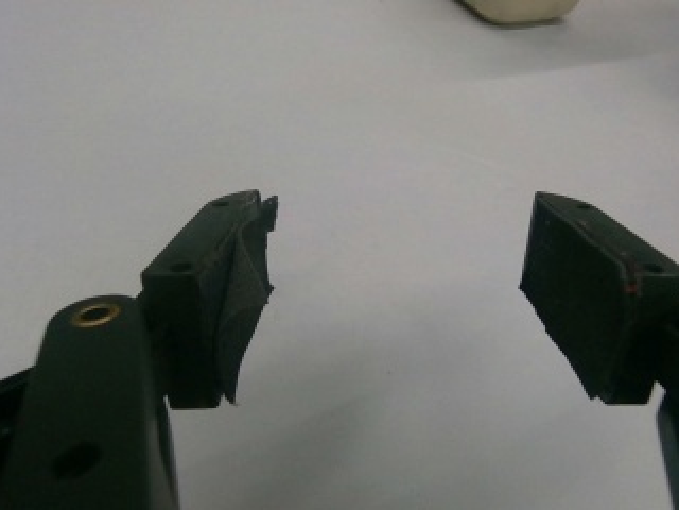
In this image, the depth of the point at x=119, y=332 is roughly 2.8in.
In this image, the depth of the point at x=332, y=283 is roughly 6.3in.
In this image, the depth of the point at x=340, y=200 is roughly 7.3in.
